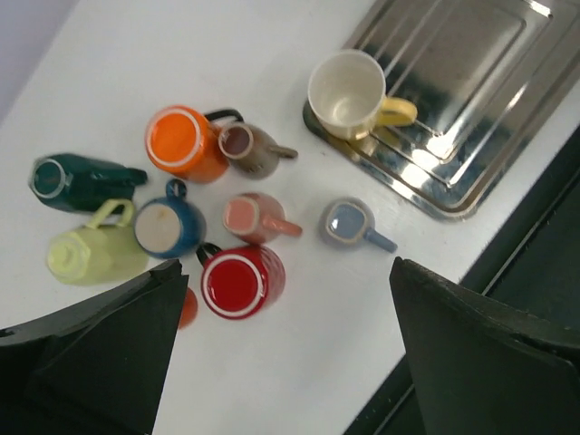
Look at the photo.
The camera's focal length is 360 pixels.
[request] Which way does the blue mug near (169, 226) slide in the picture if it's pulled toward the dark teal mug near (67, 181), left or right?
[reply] left
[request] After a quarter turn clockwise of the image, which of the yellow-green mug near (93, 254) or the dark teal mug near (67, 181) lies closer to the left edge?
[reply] the yellow-green mug
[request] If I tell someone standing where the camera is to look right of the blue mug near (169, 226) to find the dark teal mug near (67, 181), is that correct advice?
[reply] no
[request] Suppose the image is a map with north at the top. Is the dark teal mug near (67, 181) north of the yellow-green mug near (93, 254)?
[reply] yes
